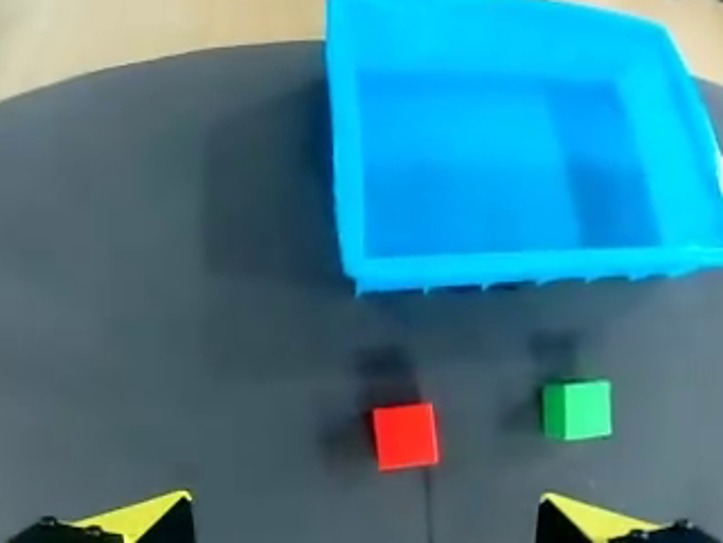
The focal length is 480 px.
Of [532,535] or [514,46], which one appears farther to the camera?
[514,46]

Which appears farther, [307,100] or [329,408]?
[307,100]

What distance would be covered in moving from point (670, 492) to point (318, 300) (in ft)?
0.848

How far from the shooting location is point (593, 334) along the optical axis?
0.856 ft

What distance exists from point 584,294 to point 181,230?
0.247 metres

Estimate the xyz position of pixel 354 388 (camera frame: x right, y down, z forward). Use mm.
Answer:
(-4, 63, 251)

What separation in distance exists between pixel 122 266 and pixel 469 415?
223 millimetres

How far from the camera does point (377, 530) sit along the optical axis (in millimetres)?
230

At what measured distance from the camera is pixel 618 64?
11.03 inches

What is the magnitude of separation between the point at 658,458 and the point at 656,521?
4.3cm

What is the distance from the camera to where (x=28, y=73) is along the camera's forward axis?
3.843 ft

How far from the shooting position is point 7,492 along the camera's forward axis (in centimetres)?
21.8

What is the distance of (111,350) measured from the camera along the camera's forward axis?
0.250 m

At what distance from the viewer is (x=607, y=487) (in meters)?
0.238

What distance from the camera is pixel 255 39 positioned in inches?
46.17

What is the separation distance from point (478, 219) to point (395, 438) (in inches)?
5.31

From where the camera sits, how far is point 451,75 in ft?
0.967

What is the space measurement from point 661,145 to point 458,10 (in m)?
0.160

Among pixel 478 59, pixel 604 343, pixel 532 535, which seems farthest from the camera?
pixel 478 59

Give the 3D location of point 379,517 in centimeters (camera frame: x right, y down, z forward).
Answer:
(1.0, 13.2, 23.2)

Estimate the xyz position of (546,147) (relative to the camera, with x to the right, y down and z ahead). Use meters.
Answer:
(0.120, -0.084, 0.288)

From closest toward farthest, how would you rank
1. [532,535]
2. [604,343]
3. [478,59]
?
[532,535] → [604,343] → [478,59]

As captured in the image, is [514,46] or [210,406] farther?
[514,46]
